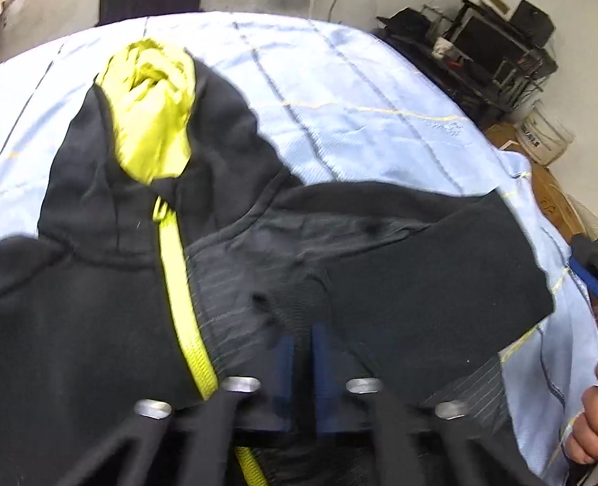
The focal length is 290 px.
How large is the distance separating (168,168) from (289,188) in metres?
0.083

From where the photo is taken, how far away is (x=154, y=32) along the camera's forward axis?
12.79 inches

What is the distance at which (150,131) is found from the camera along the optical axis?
171 mm

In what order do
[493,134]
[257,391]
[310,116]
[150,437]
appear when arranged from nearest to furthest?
[150,437] < [257,391] < [310,116] < [493,134]

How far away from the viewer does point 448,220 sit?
21.2 centimetres

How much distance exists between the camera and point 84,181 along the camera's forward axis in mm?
146

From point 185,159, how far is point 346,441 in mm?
178

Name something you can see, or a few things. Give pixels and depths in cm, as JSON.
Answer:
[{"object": "light blue sheet", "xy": [372, 127], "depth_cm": 28.4}, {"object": "black hoodie", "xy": [68, 337], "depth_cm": 10.6}, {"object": "yellow-green zip", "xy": [182, 299], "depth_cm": 13.2}]

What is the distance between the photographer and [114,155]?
0.156 metres

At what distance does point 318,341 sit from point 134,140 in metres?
0.172

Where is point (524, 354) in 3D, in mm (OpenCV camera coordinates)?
(194, 93, 176)

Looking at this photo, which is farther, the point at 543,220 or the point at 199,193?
the point at 543,220

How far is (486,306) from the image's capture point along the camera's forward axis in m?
0.170

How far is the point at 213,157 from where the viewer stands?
17.5 cm

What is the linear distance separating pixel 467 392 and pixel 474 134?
385 millimetres

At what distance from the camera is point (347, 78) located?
34.8cm

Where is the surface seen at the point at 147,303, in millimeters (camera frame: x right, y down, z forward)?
(-76, 29, 128)

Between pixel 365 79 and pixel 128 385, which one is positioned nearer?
pixel 128 385
